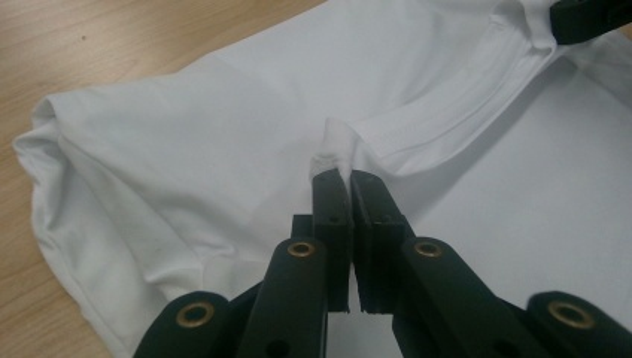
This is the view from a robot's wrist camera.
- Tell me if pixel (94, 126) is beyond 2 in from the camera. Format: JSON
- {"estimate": true}
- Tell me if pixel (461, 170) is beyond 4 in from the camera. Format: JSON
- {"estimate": true}
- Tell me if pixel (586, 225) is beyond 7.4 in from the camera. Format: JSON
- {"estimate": false}
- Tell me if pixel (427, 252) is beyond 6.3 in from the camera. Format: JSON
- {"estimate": false}
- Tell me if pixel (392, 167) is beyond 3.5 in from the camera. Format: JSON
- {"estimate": true}
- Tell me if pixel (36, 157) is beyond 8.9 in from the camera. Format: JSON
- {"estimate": false}
